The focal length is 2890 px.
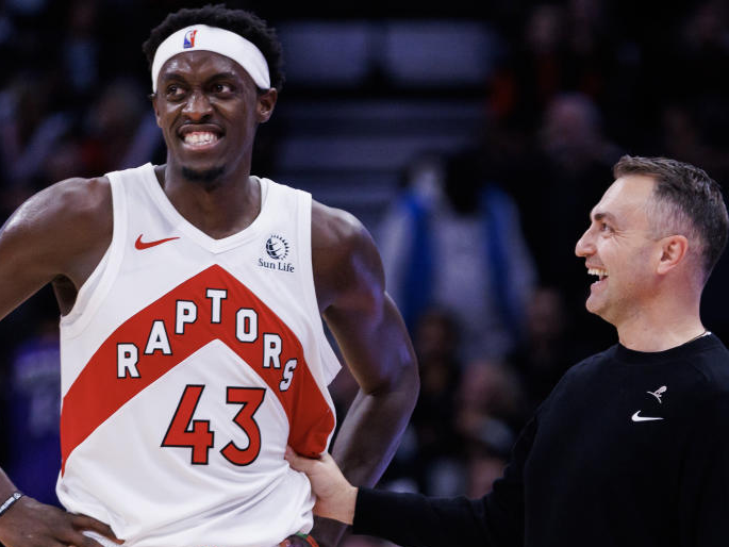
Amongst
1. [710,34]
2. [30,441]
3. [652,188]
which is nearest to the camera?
[652,188]

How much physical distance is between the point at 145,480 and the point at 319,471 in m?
0.91

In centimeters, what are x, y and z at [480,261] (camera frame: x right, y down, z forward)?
(71, -7, 1766)

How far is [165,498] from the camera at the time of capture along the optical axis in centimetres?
837

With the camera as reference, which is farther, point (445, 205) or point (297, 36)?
point (297, 36)

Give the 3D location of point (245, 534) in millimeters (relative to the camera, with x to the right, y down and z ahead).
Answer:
(-351, 770, 8528)

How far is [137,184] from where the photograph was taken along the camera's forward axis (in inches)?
348

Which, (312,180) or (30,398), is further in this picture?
(312,180)

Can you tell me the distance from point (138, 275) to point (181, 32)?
870 millimetres

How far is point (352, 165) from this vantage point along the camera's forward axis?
2180cm

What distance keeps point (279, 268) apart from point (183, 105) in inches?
22.8

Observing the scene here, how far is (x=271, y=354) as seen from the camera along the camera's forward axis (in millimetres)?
8678

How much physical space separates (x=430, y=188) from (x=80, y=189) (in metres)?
9.25

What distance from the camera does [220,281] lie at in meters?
8.64

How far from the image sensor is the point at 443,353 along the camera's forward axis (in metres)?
16.8

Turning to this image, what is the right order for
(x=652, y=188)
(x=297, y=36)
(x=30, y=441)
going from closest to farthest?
(x=652, y=188), (x=30, y=441), (x=297, y=36)

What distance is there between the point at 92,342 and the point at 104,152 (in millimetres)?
11413

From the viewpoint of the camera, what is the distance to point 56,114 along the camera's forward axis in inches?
836

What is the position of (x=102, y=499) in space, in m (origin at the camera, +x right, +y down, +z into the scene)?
(-0.77, 0.66, 8.46)

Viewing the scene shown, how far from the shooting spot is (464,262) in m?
17.6

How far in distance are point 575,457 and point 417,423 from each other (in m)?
8.55

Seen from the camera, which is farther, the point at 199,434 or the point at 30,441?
the point at 30,441

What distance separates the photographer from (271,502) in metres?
8.75
